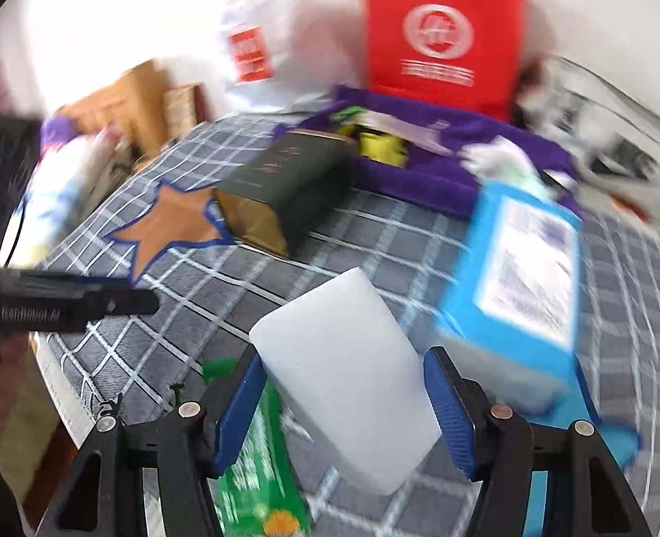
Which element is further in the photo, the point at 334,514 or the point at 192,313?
the point at 192,313

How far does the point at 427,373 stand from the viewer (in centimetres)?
10.9

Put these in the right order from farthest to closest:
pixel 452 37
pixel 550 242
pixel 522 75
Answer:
pixel 522 75 > pixel 452 37 > pixel 550 242

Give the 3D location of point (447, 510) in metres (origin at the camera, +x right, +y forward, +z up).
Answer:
(0.068, 0.126, -0.144)

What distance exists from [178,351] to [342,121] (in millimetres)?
325

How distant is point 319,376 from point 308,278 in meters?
0.145

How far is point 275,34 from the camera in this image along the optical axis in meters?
0.333

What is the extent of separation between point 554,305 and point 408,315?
0.106 metres

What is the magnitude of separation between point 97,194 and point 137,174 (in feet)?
2.274

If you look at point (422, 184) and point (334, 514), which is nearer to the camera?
point (334, 514)

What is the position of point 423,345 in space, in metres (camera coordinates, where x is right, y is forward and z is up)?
(0.065, 0.200, -0.054)

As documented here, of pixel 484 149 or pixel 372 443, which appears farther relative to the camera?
pixel 484 149

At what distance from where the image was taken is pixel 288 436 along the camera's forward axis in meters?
0.168

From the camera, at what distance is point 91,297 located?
12.4cm

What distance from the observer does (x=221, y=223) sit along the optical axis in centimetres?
30.1

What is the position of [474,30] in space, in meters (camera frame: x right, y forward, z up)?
(0.186, 0.275, 0.320)

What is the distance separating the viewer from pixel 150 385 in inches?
7.56

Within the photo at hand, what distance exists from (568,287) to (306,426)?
176 millimetres

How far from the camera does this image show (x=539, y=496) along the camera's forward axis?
0.113 metres

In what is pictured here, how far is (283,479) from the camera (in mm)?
149

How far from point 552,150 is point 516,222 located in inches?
9.55

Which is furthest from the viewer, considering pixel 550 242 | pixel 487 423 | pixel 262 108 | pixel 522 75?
pixel 262 108

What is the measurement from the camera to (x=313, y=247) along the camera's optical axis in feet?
0.878
